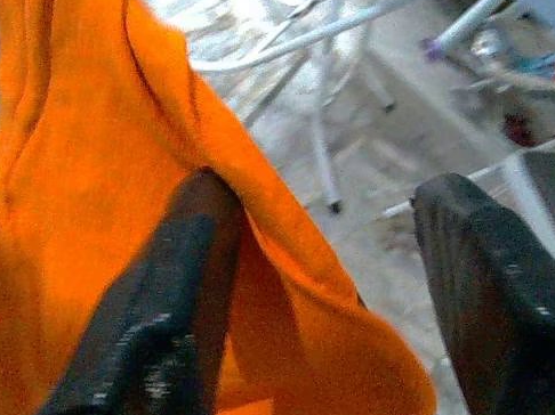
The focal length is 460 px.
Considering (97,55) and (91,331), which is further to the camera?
(97,55)

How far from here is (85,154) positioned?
10.7cm

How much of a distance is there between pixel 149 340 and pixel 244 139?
0.042 meters

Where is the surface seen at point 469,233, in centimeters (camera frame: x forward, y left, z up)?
(7.3, -3.0, -0.4)

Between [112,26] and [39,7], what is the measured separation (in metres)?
0.021

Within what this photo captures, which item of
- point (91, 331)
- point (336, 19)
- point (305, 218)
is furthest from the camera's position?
point (336, 19)

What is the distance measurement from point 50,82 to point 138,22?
0.097 ft

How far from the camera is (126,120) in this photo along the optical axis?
0.329 feet

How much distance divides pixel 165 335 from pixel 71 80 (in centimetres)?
7.0

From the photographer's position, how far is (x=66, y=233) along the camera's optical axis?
111 mm

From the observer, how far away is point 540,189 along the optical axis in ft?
3.022

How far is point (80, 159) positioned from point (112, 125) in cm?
1.3

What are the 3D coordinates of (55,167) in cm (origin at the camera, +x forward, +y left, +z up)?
(11.0, 5.2, 1.0)

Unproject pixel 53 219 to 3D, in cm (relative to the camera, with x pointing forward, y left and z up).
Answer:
(11.2, 5.3, -0.3)

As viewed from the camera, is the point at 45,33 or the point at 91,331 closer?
the point at 91,331

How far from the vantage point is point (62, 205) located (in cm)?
11.1

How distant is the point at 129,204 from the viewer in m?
0.107

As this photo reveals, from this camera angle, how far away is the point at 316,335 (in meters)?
0.090

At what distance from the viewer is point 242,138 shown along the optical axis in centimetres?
8.8

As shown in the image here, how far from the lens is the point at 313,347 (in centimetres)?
9.2

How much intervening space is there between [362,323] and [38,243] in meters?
0.079

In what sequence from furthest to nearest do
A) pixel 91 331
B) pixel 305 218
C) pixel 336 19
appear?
1. pixel 336 19
2. pixel 305 218
3. pixel 91 331
